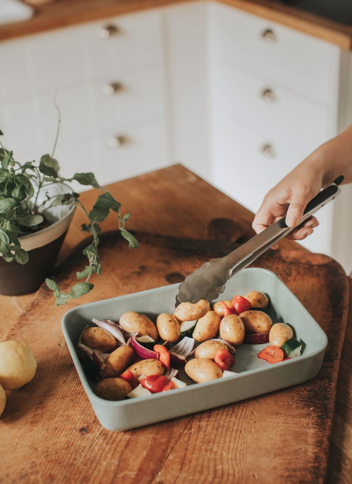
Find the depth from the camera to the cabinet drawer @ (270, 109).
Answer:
230.9 cm.
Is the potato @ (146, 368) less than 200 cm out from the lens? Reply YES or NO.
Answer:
YES
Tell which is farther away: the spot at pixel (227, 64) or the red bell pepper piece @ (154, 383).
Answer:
The spot at pixel (227, 64) is the farther one.
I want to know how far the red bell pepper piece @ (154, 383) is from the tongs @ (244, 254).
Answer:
23.0 cm
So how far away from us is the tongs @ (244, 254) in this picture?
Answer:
The depth is 118.3 cm.
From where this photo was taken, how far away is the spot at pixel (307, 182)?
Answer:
It's 131.3 cm away.
